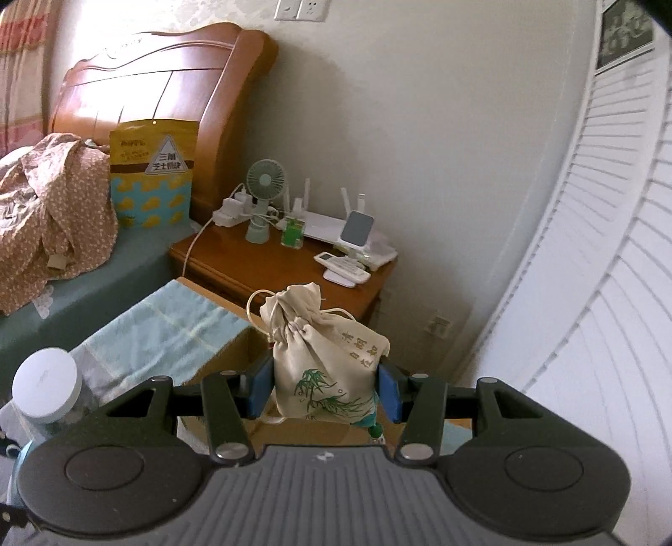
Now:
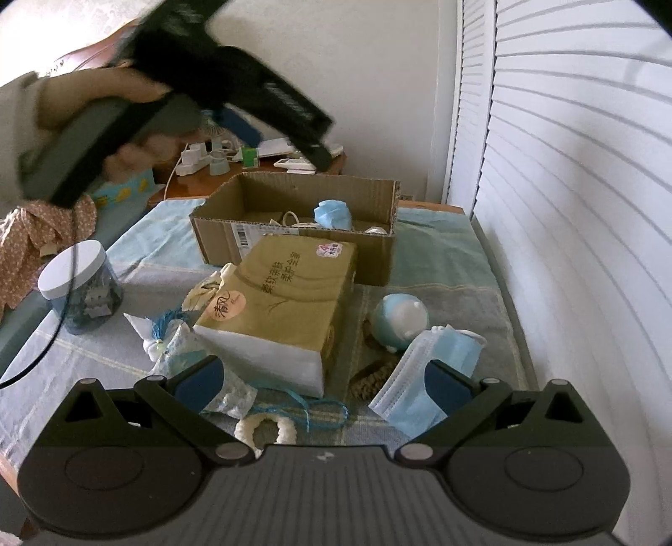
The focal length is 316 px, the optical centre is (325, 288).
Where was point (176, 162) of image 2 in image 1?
[216, 208]
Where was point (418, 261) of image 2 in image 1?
hidden
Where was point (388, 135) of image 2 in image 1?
[448, 253]
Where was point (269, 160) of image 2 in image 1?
[314, 243]
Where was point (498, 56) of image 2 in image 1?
[610, 274]
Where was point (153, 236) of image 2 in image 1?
[147, 341]
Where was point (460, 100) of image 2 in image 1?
[538, 246]
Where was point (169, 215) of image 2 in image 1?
[174, 311]
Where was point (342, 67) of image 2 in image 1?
[425, 160]
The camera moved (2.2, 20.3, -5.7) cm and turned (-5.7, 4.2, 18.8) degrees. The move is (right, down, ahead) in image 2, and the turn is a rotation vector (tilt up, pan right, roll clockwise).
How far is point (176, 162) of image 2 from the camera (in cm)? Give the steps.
Match in image 1: (216, 208)
Lens distortion: too large to triangulate
Estimated depth: about 84.4 cm
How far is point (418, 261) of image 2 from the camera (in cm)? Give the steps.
Match in image 1: hidden, so can't triangulate
Estimated depth: about 35.4 cm
